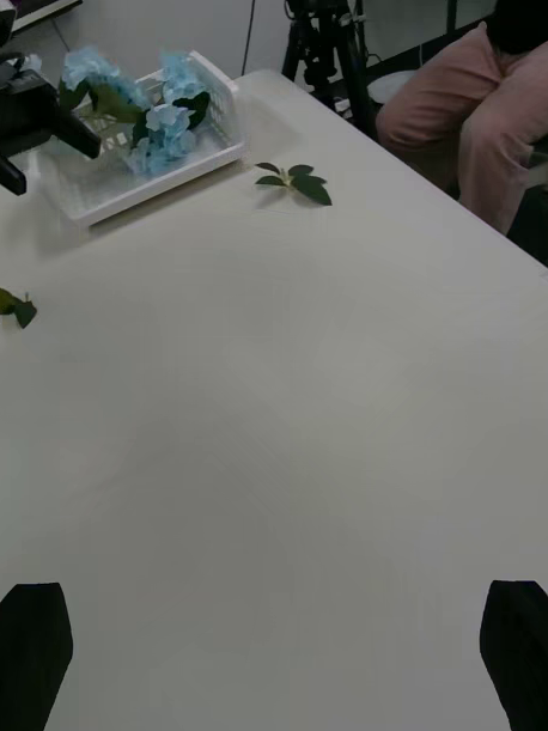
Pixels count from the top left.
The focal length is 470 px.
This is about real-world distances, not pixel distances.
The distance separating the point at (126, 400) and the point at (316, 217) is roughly 38.5cm.
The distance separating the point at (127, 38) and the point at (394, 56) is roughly 137.8cm.
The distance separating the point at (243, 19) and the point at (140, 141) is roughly 182.9cm.
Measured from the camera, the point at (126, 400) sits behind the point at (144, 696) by 19.5cm.
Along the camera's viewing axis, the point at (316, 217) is 70.6cm out.
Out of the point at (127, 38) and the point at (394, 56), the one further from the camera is the point at (394, 56).
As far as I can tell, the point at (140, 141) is 82.4cm from the camera.
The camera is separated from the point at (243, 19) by 217.7cm.
